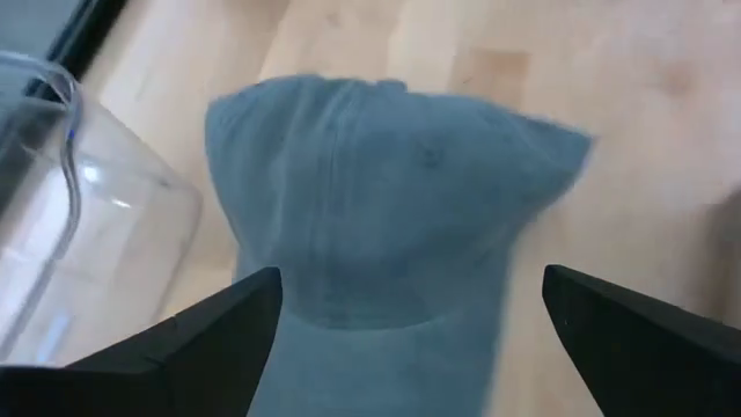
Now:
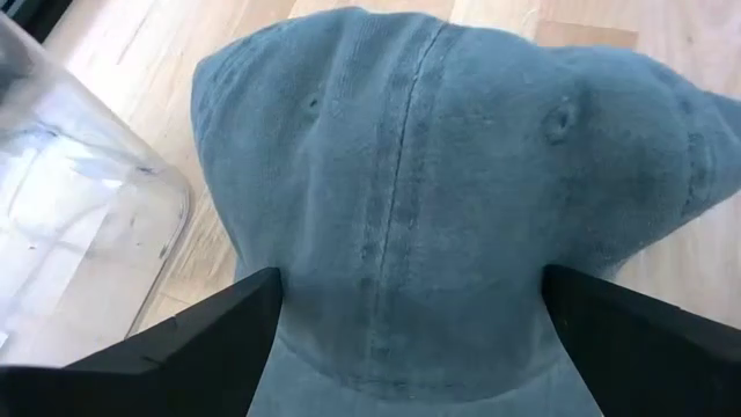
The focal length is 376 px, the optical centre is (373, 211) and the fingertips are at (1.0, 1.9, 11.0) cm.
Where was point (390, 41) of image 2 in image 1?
[329, 100]
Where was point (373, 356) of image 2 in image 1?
[323, 301]
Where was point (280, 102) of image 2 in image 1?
[262, 137]
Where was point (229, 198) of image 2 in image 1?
[230, 201]
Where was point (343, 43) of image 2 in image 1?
[302, 100]
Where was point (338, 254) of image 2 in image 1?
[296, 236]
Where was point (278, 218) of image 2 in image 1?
[260, 215]
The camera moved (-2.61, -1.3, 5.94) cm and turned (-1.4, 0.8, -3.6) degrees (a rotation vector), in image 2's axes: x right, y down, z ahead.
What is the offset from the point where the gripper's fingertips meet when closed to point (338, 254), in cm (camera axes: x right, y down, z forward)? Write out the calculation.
In image 1: (296, 236)
Lens distortion: small
Without the rotation = (296, 236) rotated by (1.4, -0.8, 3.6) degrees = (289, 222)
Parallax in x = 289 − 338 = -49 px
Pixels from centre = 289 − 373 = -84 px
Depth = (focal length × move right − pixels from centre × move ahead) / parallax = (376 × (-2.61) − (-84) × 5.94) / (-49) = (-981.36 − (-498.96)) / (-49) = -482.4 / (-49) = 9.8 cm
Right of the camera = (x − centre x) × depth / focal length = (338 − 373) × 9.8 / 376 = -0.9 cm
Down from the camera = (y − centre y) × depth / focal length = (254 − 211) × 9.8 / 376 = 1.1 cm
Offset = (right, down, depth) − fingertips = (-0.9, 1.1, 9.8) − (1.0, 1.9, 11.0) = (-1.9, -0.8, -1.2) cm
Is that point where the fingertips would close? maybe
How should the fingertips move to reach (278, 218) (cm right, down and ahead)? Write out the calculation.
In image 1: (260, 215)
Lens distortion: small
Without the rotation = (260, 215) rotated by (1.4, -0.8, 3.6) degrees = (254, 199)
Parallax in x = 254 − 278 = -24 px
Pixels from centre = 254 − 373 = -119 px
Depth = (focal length × move right − pixels from centre × move ahead) / parallax = (376 × (-2.61) − (-119) × 5.94) / (-24) = (-981.36 − (-706.86)) / (-24) = -274.5 / (-24) = 11.4 cm
Right of the camera = (x − centre x) × depth / focal length = (278 − 373) × 11.4 / 376 = -2.9 cm
Down from the camera = (y − centre y) × depth / focal length = (218 − 211) × 11.4 / 376 = 0.2 cm
Offset = (right, down, depth) − fingertips = (-2.9, 0.2, 11.4) − (1.0, 1.9, 11.0) = (-3.9, -1.7, 0.4) cm
Is that point where the fingertips would close? maybe
